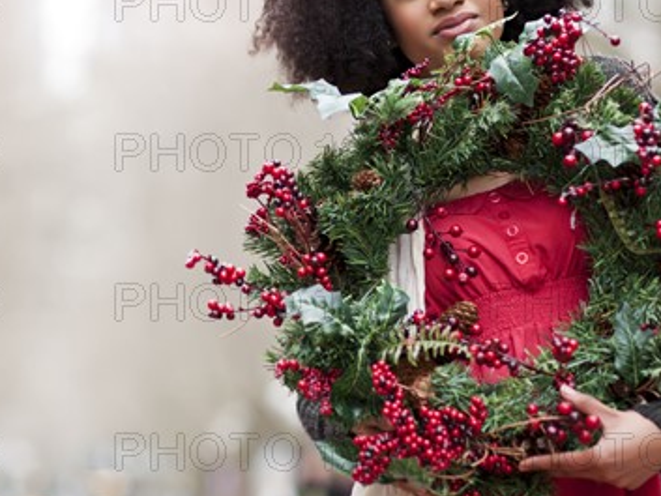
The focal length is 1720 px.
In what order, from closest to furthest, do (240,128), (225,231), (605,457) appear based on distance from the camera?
1. (605,457)
2. (240,128)
3. (225,231)

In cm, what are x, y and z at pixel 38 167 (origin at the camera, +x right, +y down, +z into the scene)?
(-510, -140, 2988)

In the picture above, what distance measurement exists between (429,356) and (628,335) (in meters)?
0.38

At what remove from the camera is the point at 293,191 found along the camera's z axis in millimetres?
3568

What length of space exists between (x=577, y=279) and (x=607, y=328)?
0.72 feet

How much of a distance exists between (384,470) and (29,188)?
28.5m

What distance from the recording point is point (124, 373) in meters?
44.6

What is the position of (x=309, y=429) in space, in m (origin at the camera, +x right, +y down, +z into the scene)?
(-0.04, 0.37, 3.55)

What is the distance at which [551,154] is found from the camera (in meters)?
3.52

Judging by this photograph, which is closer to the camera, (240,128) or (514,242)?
(514,242)

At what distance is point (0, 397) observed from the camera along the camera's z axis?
4890 cm

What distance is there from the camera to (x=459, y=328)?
3488mm

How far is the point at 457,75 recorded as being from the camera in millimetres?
3517

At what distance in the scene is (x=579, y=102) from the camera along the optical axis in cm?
347

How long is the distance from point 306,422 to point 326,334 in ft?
1.10

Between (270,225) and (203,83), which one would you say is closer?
(270,225)

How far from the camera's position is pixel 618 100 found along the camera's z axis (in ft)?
11.5

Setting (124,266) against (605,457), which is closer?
(605,457)

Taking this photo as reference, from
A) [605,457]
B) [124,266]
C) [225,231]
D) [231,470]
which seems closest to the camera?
[605,457]

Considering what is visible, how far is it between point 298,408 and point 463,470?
466 mm

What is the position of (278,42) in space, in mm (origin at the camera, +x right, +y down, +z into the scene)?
(-135, -530, 4412)

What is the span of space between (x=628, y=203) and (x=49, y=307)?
36.8 m

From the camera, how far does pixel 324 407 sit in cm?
335
